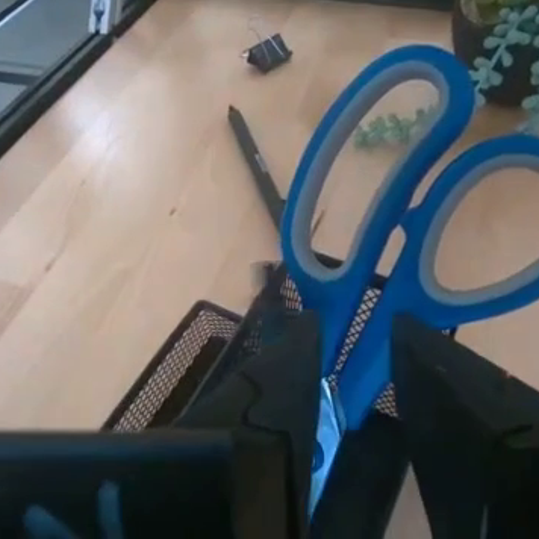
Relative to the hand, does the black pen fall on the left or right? Pretty sure it's left.
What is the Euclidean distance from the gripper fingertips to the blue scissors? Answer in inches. roughly 1.2 inches
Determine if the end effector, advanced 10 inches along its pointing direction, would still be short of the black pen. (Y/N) N
